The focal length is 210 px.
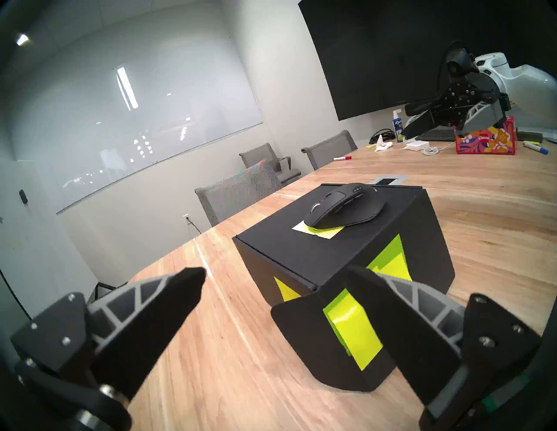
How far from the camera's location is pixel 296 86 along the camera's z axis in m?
1.983

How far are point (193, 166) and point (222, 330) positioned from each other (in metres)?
2.426

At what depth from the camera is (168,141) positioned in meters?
2.328

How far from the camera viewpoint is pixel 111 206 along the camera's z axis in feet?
7.057

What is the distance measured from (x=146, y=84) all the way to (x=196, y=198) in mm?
1441

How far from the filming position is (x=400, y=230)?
0.239 meters

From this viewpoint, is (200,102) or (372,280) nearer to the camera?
(372,280)

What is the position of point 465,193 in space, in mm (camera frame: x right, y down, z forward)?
(487, -52, 477)

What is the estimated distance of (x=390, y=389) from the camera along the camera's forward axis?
7.89 inches

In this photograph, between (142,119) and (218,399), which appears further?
(142,119)

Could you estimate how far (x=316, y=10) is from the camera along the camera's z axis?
1.226 m

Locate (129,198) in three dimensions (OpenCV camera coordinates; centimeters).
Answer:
(-166.4, -17.1, 222.4)

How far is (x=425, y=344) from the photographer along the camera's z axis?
0.058m

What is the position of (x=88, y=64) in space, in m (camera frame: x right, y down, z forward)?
(-2.100, -1.664, 1.766)

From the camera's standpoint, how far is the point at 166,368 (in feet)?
1.083

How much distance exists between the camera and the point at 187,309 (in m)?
0.090

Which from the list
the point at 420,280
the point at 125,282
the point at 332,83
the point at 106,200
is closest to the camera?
the point at 420,280

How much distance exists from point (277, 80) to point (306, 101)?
1.551ft

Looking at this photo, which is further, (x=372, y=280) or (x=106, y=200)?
(x=106, y=200)

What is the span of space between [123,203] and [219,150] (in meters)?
1.283

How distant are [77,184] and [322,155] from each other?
8.298ft

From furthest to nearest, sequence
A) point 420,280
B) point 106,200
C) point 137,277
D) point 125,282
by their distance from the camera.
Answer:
1. point 125,282
2. point 106,200
3. point 137,277
4. point 420,280

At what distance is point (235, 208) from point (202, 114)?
1890mm
